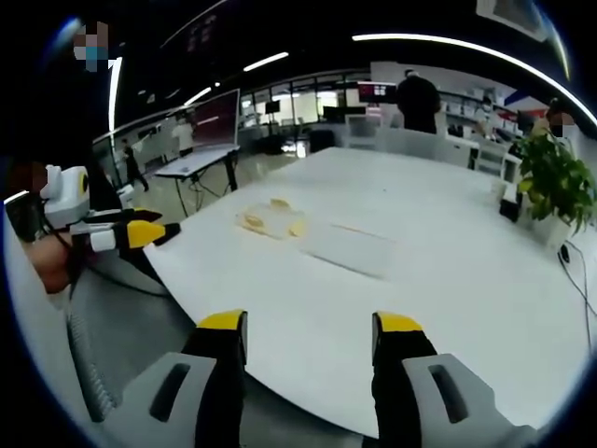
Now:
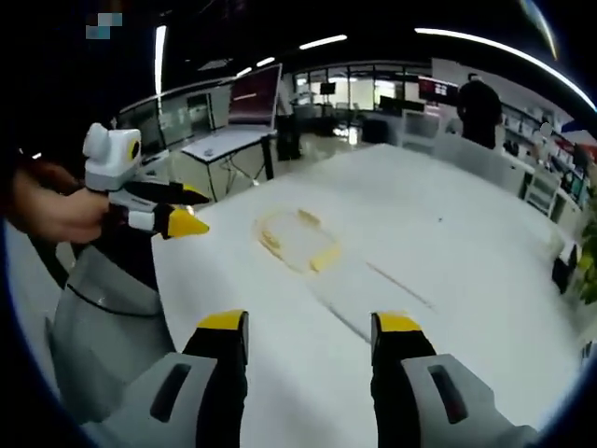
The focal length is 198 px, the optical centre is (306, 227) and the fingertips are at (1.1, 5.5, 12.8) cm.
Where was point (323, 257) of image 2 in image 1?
[299, 225]
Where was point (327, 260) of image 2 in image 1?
[303, 227]
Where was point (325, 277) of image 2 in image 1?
[305, 239]
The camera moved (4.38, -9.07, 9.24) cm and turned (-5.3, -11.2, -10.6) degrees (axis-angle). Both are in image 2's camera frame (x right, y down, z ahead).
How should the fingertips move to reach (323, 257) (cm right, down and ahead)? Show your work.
Match in image 1: (299, 225)
Lens distortion: small
With the camera's turn undone = (299, 225) rotated by (5.3, 11.2, 10.6) degrees = (340, 209)
Parallax in y = 209 - 257 = -48 px
Pixels from centre = 209 - 227 = -18 px
Depth = (focal length * move down - pixels from centre * move ahead) / parallax = (198 * (-9.07) - (-18) * 9.24) / (-48) = (-1795.86 - (-166.32)) / (-48) = -1629.54 / (-48) = 33.9 cm
Right of the camera = (x - centre x) * depth / focal length = (323 - 306) * 33.9 / 198 = 2.9 cm
Down from the camera = (y - centre y) * depth / focal length = (257 - 227) * 33.9 / 198 = 5.1 cm
From the fingertips = (right, down, depth) - fingertips = (2.9, 5.1, 33.9) - (1.1, 5.5, 12.8) = (1.8, -0.4, 21.1) cm
Would closing now pinch that exact spot? no
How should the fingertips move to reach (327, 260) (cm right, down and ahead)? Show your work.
Match in image 1: (303, 227)
Lens distortion: small
With the camera's turn undone = (303, 227) rotated by (5.3, 11.2, 10.6) degrees = (344, 212)
Parallax in y = 212 - 260 = -48 px
Pixels from centre = 212 - 227 = -15 px
Depth = (focal length * move down - pixels from centre * move ahead) / parallax = (198 * (-9.07) - (-15) * 9.24) / (-48) = (-1795.86 - (-138.6)) / (-48) = -1657.26 / (-48) = 34.5 cm
Right of the camera ~ 3.8 cm
Down from the camera ~ 5.9 cm
From the fingertips = (right, down, depth) - fingertips = (3.8, 5.9, 34.5) - (1.1, 5.5, 12.8) = (2.7, 0.4, 21.7) cm
Would closing now pinch that exact spot? no
